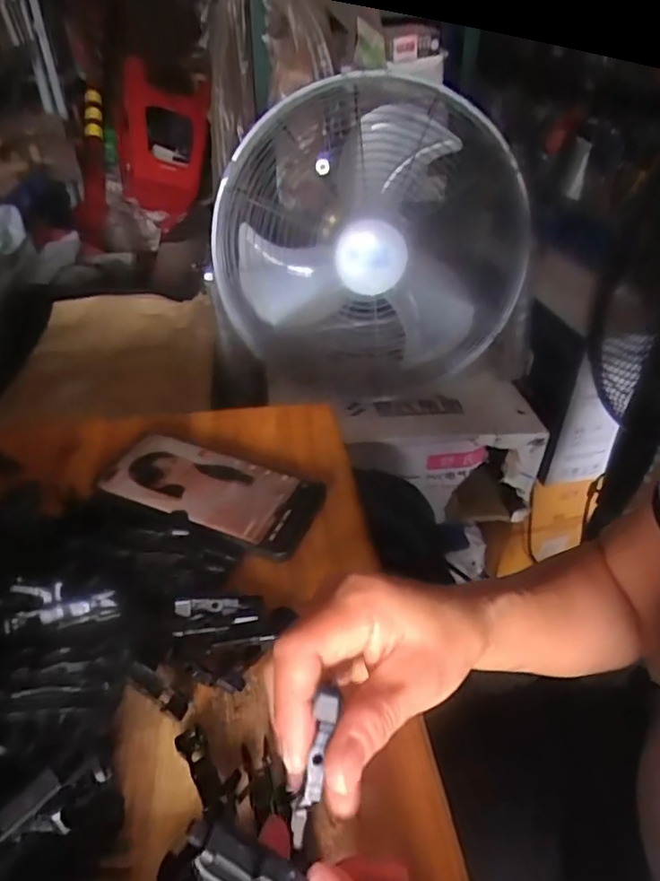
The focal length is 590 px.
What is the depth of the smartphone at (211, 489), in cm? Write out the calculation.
Edges: (118, 461), (311, 524)
Physical size parallel to the image plane ≈ 15.3 cm
Size in the image = √((311 - 118)² + (524 - 461)²) = 203 px
Distance = focal length × physical size / size in the image = 590 × 15.3 / 203 = 44.5 cm
